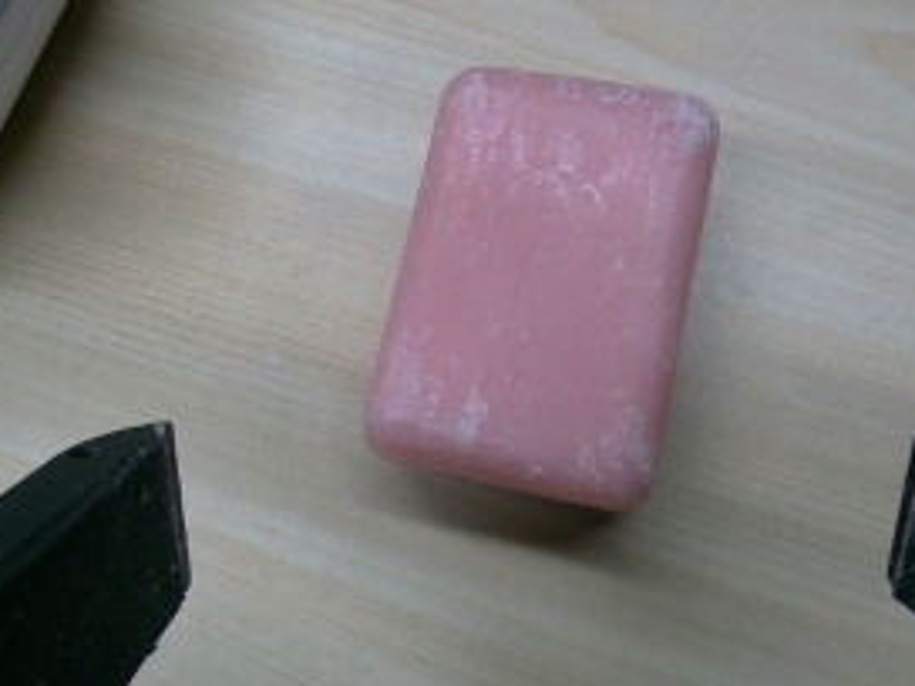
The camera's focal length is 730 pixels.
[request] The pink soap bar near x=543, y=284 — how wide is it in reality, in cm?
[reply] 5cm
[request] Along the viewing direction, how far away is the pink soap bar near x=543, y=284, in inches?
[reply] 5in
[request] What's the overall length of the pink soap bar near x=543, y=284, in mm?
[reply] 75mm
